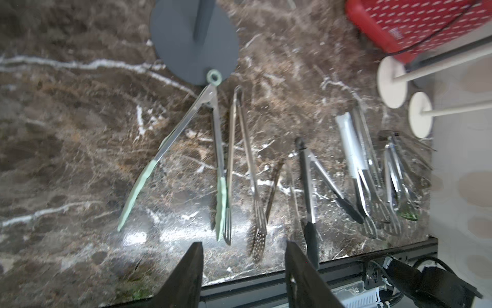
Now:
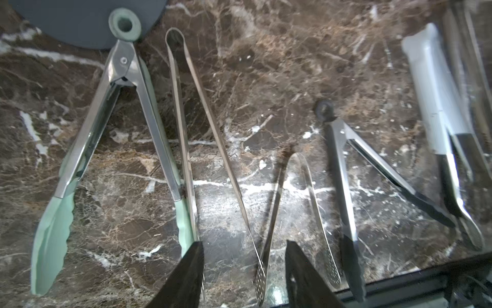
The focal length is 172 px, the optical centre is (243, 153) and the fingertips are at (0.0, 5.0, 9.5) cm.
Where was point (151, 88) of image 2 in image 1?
[218, 111]
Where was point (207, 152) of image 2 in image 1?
[237, 153]
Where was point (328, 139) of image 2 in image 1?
[302, 159]
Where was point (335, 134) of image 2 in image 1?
[306, 157]
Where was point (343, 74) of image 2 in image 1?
[310, 127]
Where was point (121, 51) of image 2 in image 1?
[210, 89]
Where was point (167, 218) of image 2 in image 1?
[206, 192]
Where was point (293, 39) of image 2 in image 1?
[287, 103]
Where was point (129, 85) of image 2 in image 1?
[209, 107]
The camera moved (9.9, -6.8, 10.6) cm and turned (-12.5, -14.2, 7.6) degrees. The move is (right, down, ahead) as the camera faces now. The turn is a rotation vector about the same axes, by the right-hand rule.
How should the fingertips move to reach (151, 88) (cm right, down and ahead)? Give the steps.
Same point in image 1: (218, 111)
Lens distortion: small
Corrected for the turn = (218, 111) rotated by (12.5, 14.2, -7.6) degrees = (252, 70)
Parallax in x = 252 - 151 = 101 px
Pixels from centre = 252 - 243 = 9 px
Depth = (focal length * move right - pixels from centre * move ahead) / parallax = (172 * 9.9 - 9 * 10.6) / 101 = (1702.8 - 95.4) / 101 = 1607.4 / 101 = 15.9 cm
Right of the camera ≈ -8.6 cm
Down from the camera ≈ -5.6 cm
Offset = (right, down, depth) - fingertips = (-8.6, -5.6, 15.9) - (0.0, 5.0, 9.5) = (-8.6, -10.6, 6.4) cm
Between the fingers? no
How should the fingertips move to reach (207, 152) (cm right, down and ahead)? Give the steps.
Same point in image 1: (237, 153)
Lens distortion: small
Corrected for the turn = (237, 153) rotated by (12.5, 14.2, -7.6) degrees = (278, 112)
Parallax in x = 278 - 207 = 71 px
Pixels from centre = 278 - 243 = 35 px
Depth = (focal length * move right - pixels from centre * move ahead) / parallax = (172 * 9.9 - 35 * 10.6) / 71 = (1702.8 - 371) / 71 = 1331.8 / 71 = 18.8 cm
Right of the camera = (x - centre x) * depth / focal length = (207 - 243) * 18.8 / 172 = -3.9 cm
Down from the camera = (y - centre y) * depth / focal length = (152 - 153) * 18.8 / 172 = -0.1 cm
Offset = (right, down, depth) - fingertips = (-3.9, -0.1, 18.8) - (0.0, 5.0, 9.5) = (-3.9, -5.1, 9.3) cm
Between the fingers? no
